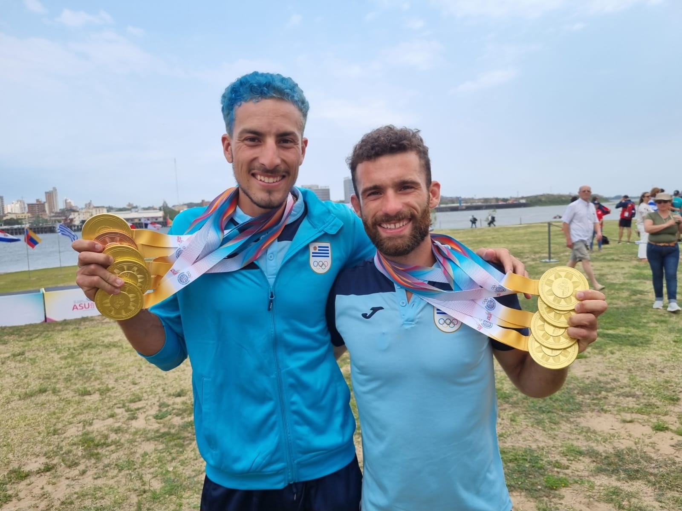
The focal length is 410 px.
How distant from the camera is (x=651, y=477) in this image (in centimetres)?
336

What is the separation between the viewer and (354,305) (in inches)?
74.8

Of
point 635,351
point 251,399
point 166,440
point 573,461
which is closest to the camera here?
point 251,399

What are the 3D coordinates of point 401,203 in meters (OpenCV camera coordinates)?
(0.27, -0.23, 1.83)

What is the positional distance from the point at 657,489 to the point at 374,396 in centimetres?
301

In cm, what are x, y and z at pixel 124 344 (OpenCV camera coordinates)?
(-419, 172, 793)

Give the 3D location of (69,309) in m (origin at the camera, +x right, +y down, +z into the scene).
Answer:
(-6.47, 1.29, 9.77)

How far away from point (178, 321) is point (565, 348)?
71.9 inches

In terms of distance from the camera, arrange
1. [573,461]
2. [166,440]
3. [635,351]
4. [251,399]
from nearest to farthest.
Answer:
[251,399]
[573,461]
[166,440]
[635,351]

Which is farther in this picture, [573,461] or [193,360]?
[573,461]

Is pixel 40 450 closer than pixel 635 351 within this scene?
Yes

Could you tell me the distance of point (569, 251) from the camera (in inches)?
617

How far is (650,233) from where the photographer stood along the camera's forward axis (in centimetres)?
739

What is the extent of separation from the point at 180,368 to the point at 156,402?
104 centimetres

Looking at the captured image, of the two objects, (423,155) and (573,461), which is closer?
(423,155)

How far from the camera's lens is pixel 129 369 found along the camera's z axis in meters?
6.64

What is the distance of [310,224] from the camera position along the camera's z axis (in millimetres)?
2102

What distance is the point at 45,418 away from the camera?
16.9 ft

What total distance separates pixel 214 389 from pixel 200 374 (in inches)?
4.2

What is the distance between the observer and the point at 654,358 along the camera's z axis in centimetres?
563

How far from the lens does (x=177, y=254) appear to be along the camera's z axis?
2025mm

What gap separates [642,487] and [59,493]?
16.4 feet

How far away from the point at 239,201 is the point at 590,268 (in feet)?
29.5
